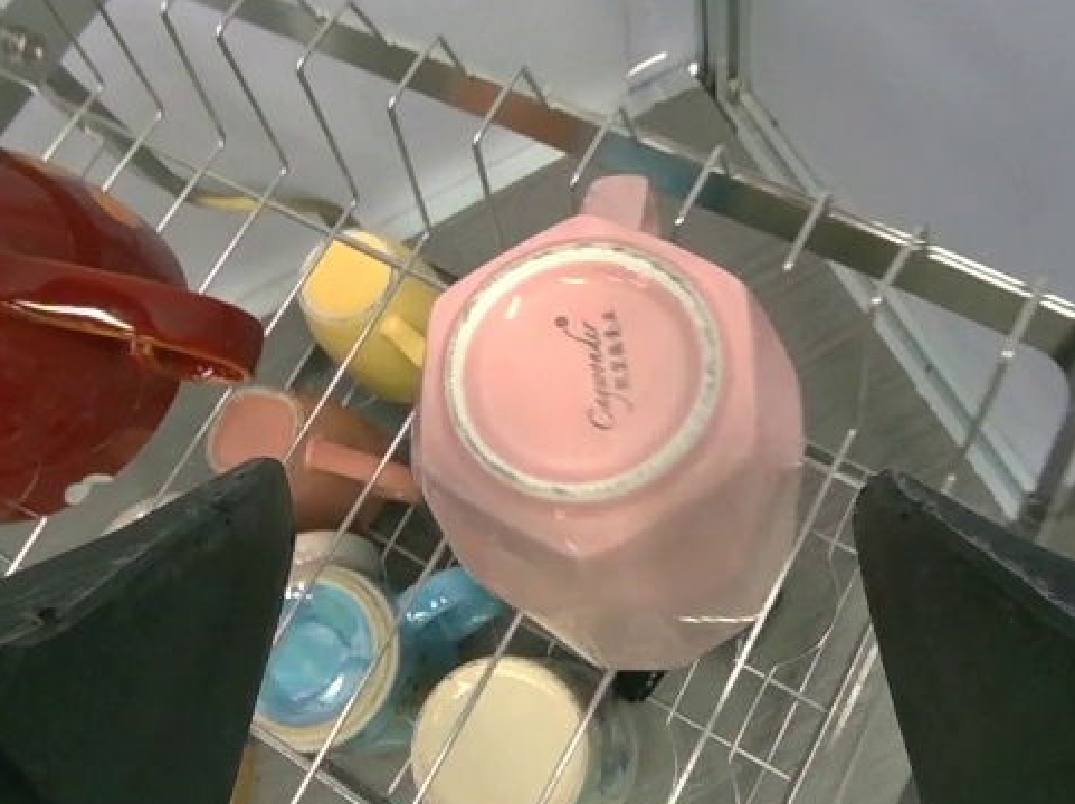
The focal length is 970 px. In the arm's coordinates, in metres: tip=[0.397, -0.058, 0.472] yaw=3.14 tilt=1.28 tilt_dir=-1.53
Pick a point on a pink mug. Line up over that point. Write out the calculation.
Pink mug: at (611, 420)
Going straight down, the gripper lands at: (579, 500)
Gap right in the picture ≈ 0.006 m
Gap up in the picture ≈ 0.013 m
Picture right, in the arm's axes = (cos(yaw), sin(yaw)) = (cos(3.14), sin(3.14)) = (-1.000, 0.002)
Picture up, in the arm's axes = (-sin(yaw), cos(yaw)) = (-0.002, -1.000)
Move = gap right · picture right + gap up · picture up = 0.006 · (-1.000, 0.002) + 0.013 · (-0.002, -1.000) = (-0.006, -0.013) m
New position = tip + move = (0.397, -0.058) + (-0.006, -0.013) = (0.391, -0.071) m
Distance to move = √((-0.006)² + (-0.013)²) = 0.014 m
Lined up already (within 0.02 m)? 0.014 < 0.02, so yes
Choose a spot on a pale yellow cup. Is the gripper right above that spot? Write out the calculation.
Pale yellow cup: at (347, 289)
Going straight down, the gripper lands at: (579, 500)
Gap right in the picture ≈ -0.168 m
Gap up in the picture ≈ 0.198 m
Picture right, in the arm's axes = (cos(yaw), sin(yaw)) = (cos(3.14), sin(3.14)) = (-1.000, 0.002)
Picture up, in the arm's axes = (-sin(yaw), cos(yaw)) = (-0.002, -1.000)
Move = gap right · picture right + gap up · picture up = -0.168 · (-1.000, 0.002) + 0.198 · (-0.002, -1.000) = (0.168, -0.198) m
New position = tip + move = (0.397, -0.058) + (0.168, -0.198) = (0.565, -0.256) m
Distance to move = √(0.168² + (-0.198)²) = 0.260 m
Lined up (within 0.02 m)? 0.260 ≥ 0.02, so no
